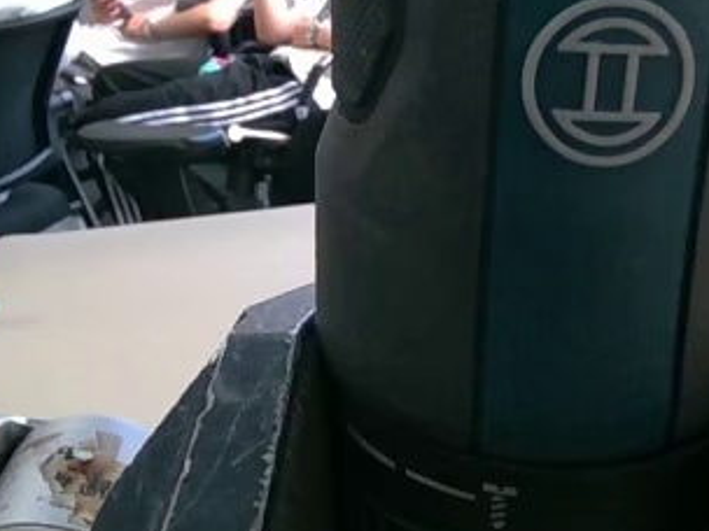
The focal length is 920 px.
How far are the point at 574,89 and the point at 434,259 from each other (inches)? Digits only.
0.6

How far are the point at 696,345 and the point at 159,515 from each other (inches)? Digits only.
1.6

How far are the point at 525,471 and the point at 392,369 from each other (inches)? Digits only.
0.5

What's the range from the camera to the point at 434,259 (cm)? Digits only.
6.5

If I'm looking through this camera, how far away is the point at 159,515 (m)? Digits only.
0.064

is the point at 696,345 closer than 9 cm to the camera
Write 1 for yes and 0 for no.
1

